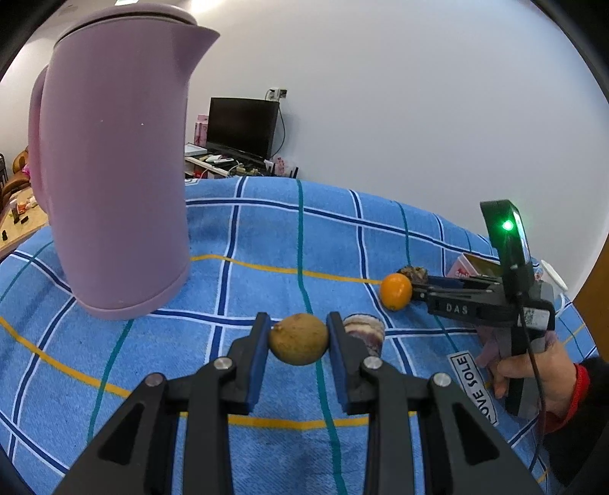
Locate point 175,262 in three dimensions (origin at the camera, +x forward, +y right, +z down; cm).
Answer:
(18.1, -10.6, 0.1)

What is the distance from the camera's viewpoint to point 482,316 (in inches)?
5.41

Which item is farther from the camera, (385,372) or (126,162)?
(126,162)

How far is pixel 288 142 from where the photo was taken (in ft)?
5.096

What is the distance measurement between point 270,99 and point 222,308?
177.8 centimetres

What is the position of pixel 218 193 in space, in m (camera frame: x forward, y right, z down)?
(0.269, -0.099, -0.083)

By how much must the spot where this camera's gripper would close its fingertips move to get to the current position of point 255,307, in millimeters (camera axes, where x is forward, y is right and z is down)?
(62, -36, 5)

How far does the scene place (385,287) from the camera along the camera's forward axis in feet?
0.764

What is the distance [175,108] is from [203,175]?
71.84 inches

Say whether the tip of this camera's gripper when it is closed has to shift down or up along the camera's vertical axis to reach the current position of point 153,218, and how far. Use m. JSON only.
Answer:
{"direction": "up", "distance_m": 0.065}

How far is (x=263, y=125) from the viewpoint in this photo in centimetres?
144.7

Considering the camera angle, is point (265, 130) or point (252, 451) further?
point (265, 130)

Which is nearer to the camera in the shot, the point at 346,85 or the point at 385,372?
the point at 385,372

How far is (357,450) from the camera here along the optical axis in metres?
0.109

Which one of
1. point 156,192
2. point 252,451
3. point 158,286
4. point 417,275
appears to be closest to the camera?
point 252,451

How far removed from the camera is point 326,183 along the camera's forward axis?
1523 millimetres

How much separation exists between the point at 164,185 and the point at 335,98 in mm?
1514

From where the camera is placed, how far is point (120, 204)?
114 mm

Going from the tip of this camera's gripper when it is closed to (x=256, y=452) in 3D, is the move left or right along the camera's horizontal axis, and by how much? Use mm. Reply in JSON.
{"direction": "left", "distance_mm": 24}

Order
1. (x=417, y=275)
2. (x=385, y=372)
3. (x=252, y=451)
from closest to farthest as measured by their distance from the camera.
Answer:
1. (x=385, y=372)
2. (x=252, y=451)
3. (x=417, y=275)

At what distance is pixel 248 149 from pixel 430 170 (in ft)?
4.216

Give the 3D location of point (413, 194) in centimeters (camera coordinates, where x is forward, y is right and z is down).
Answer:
(122.4, 68.4, -39.5)

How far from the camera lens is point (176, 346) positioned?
0.477ft

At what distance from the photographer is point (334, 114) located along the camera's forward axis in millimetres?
1285

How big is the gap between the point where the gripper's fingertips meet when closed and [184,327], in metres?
0.095

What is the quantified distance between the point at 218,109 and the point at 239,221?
6.290ft

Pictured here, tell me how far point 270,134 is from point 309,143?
0.933 ft
